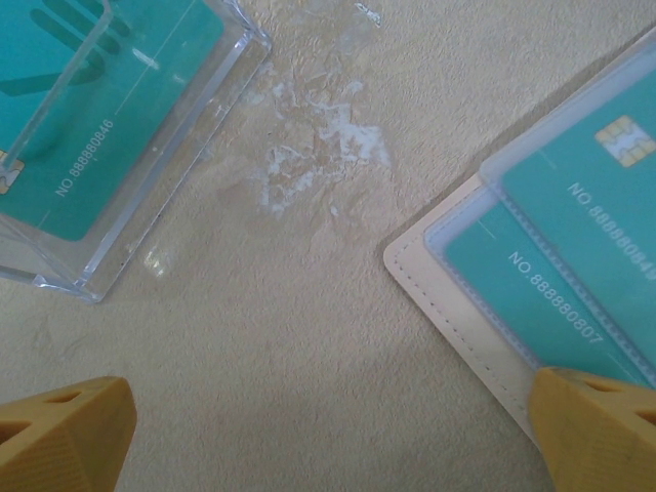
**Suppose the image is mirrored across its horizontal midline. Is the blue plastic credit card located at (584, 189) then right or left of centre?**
right

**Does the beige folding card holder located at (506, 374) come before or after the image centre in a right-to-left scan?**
before

